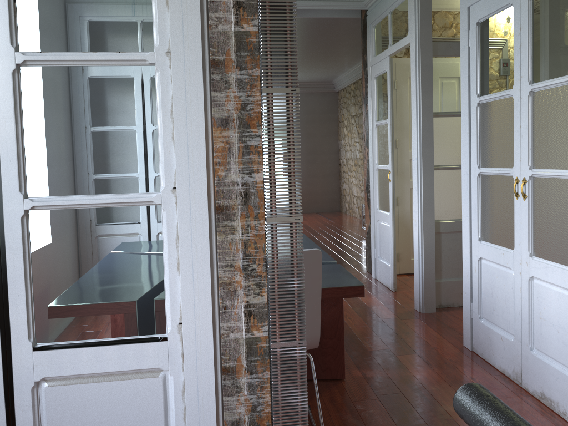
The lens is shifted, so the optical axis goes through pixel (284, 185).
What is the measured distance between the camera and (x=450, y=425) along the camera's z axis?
231 centimetres

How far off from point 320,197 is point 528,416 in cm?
915

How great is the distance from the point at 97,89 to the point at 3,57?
10.8 inches

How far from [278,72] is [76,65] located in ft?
2.00

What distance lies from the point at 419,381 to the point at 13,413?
81.6 inches

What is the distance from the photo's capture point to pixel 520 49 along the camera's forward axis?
2559mm

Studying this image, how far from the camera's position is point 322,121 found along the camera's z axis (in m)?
11.4

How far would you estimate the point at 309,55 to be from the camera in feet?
27.2

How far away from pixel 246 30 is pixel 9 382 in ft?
4.22

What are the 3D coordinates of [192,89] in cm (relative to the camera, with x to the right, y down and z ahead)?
(-28, -30, 150)

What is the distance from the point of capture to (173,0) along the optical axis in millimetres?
1482

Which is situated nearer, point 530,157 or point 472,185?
point 530,157

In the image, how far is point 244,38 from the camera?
150cm

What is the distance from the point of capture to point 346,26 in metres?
6.50

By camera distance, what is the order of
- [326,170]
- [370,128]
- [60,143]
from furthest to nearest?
[326,170] → [370,128] → [60,143]

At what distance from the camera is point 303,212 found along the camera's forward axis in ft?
37.5

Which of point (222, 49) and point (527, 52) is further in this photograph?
point (527, 52)

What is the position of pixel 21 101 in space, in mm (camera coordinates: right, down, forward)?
(-783, -250, 1464)

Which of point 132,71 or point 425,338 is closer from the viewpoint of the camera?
point 132,71

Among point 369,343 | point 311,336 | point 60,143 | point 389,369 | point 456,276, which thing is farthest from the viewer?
point 456,276

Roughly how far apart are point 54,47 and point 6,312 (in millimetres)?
805

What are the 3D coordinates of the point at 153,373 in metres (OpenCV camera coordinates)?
(-0.41, 0.60, 1.56)

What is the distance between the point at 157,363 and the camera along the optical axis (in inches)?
60.7
